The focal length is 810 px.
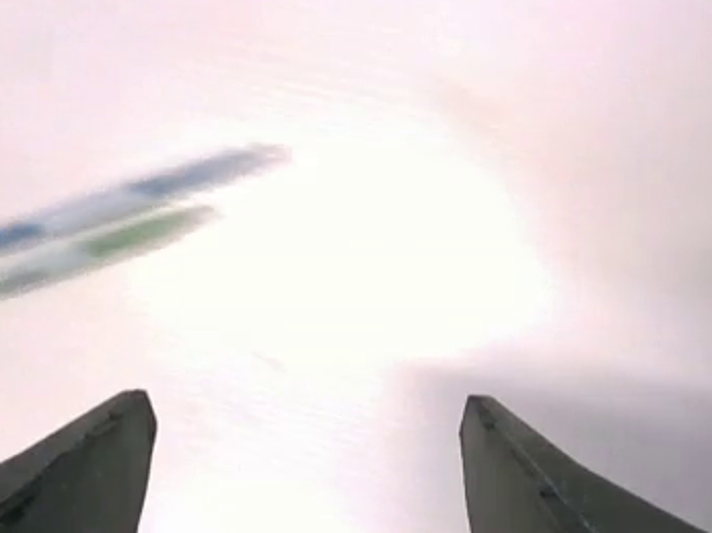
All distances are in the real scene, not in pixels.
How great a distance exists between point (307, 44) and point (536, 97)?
86 mm

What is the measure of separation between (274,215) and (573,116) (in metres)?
0.11

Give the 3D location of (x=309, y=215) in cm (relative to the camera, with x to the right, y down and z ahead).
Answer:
(-1.7, -1.9, 29.9)

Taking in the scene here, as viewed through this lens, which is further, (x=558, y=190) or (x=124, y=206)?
(x=124, y=206)

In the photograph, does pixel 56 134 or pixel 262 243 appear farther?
pixel 56 134

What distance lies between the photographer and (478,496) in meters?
0.13

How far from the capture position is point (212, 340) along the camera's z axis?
307mm

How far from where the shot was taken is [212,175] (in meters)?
0.31

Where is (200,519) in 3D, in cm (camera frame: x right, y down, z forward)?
(-6.0, 9.8, 30.6)

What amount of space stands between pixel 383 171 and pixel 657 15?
0.10 metres

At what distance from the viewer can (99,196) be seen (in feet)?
1.05

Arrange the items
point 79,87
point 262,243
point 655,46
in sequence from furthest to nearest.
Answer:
point 79,87
point 262,243
point 655,46

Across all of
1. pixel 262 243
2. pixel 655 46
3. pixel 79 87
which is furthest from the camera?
pixel 79 87

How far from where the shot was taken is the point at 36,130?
0.33 m

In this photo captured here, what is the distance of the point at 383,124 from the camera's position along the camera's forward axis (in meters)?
0.29

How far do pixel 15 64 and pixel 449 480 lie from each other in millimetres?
241

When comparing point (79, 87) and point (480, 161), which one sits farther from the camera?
point (79, 87)

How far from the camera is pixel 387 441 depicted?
0.947 ft

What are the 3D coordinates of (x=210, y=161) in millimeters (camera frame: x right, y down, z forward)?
(-55, -40, 309)

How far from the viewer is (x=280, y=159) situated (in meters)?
0.30

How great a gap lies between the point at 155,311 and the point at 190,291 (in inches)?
0.67

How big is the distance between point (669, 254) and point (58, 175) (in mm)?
234

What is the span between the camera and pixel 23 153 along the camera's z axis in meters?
0.33
